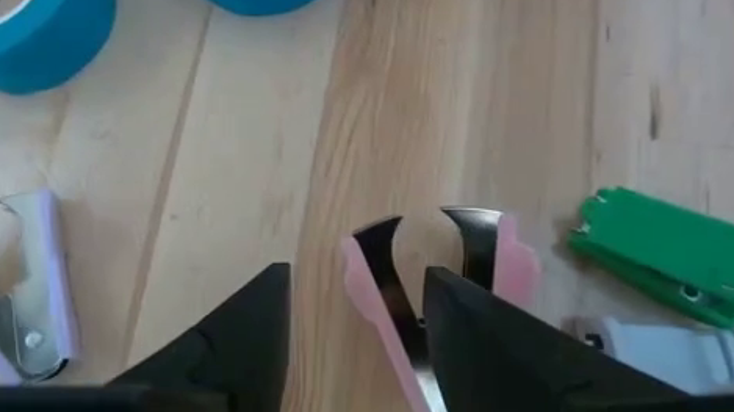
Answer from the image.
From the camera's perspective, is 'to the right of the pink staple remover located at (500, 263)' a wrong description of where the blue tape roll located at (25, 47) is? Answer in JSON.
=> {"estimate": "yes"}
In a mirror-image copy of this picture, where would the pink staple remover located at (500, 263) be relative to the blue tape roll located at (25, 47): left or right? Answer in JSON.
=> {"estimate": "left"}
